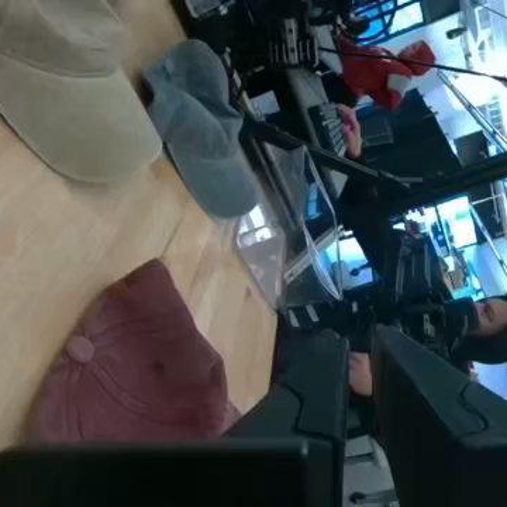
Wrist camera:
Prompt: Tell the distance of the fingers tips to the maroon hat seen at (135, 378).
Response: 25.8 cm.

